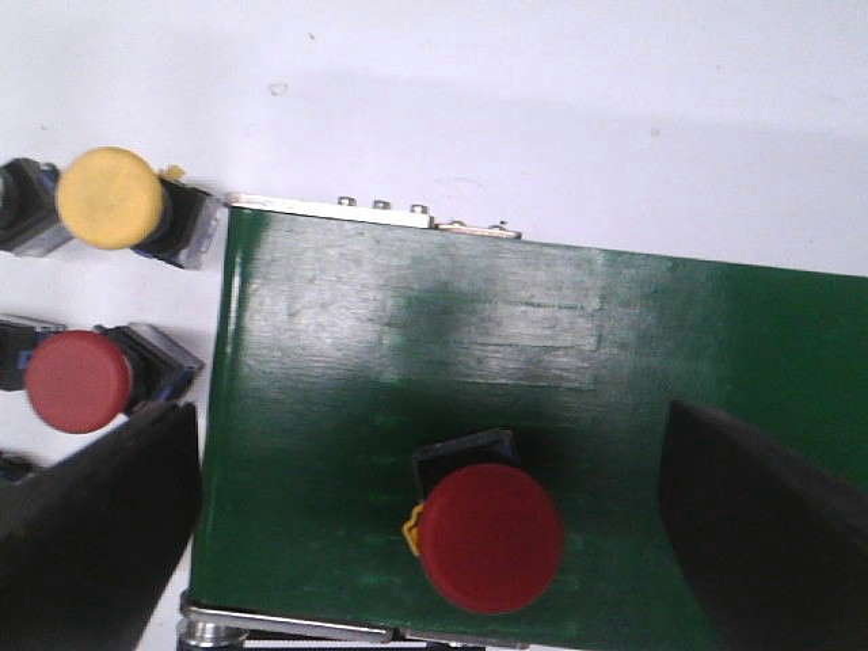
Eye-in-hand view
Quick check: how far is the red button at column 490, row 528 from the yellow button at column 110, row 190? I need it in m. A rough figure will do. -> 0.18 meters
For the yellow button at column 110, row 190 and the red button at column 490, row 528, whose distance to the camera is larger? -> the yellow button
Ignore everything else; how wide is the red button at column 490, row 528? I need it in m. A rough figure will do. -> 0.04 meters
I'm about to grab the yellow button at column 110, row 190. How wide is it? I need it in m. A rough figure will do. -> 0.04 meters
